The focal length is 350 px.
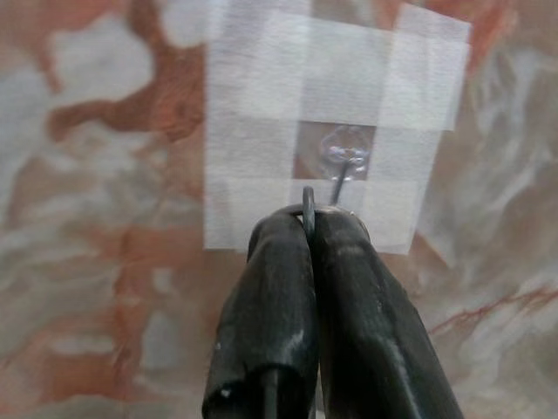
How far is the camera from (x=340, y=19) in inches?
4.58

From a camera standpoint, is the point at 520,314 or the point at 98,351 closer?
the point at 98,351

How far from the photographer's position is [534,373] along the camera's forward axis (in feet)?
0.79

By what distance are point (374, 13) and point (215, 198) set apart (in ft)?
0.28

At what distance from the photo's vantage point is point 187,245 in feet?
0.44

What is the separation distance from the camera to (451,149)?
0.14 meters

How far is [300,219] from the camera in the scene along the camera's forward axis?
10.9cm

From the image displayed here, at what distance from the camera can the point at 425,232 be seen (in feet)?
0.53

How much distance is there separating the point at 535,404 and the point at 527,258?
155 millimetres

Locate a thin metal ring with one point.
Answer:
(307, 210)

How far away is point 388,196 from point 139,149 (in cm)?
9.9

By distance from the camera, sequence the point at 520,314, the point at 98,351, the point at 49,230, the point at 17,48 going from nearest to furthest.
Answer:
the point at 17,48
the point at 49,230
the point at 98,351
the point at 520,314

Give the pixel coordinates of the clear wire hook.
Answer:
(344,161)

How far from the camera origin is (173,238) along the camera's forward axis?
0.429 ft

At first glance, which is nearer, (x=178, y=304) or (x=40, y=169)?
(x=40, y=169)

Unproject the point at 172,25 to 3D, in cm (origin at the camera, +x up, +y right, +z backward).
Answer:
(5.4, -3.2, -10.4)

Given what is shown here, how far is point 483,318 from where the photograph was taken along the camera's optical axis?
198mm

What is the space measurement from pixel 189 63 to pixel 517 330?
0.24m

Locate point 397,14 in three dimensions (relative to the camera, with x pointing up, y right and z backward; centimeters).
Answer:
(6.7, 4.1, -12.0)
